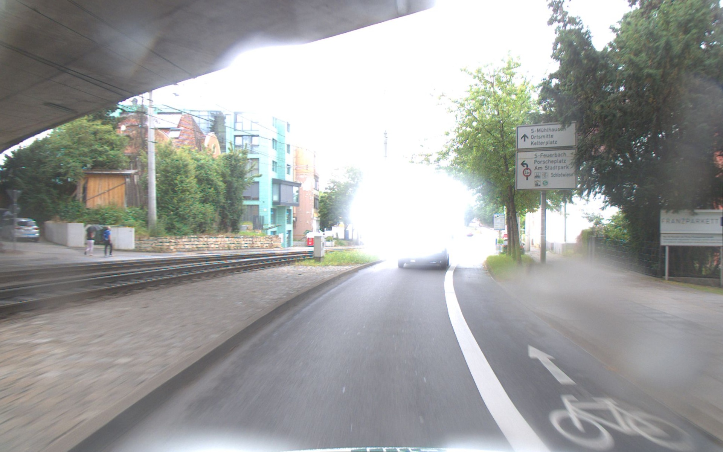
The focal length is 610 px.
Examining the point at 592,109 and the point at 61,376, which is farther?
the point at 592,109

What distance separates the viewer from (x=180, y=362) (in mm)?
6129

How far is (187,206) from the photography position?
162ft

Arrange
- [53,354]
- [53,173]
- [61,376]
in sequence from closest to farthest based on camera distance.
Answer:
[61,376]
[53,354]
[53,173]

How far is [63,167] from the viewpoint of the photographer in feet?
174

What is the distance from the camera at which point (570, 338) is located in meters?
8.45

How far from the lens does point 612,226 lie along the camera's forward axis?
25948 millimetres

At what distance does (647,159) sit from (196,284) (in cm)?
1354

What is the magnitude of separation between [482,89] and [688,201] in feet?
35.0

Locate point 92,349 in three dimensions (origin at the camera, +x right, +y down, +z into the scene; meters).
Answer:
(-3.00, 1.33, 6.65)

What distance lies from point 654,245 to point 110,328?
16875 mm

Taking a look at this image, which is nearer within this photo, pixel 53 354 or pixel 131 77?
pixel 53 354

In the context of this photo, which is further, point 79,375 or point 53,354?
point 53,354

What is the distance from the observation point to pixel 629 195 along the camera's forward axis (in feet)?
59.6

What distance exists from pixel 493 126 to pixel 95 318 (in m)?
18.6

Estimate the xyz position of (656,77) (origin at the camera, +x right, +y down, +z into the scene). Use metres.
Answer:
(7.99, -3.81, 16.80)

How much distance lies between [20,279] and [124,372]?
12313 mm

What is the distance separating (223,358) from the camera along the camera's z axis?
22.1ft

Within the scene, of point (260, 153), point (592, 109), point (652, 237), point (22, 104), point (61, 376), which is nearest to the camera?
point (61, 376)

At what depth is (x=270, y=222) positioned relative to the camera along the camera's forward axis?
7927 centimetres

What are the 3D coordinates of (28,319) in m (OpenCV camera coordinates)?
(-5.14, 1.40, 9.23)

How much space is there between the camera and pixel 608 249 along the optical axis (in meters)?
25.8

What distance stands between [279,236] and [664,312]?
2457 inches
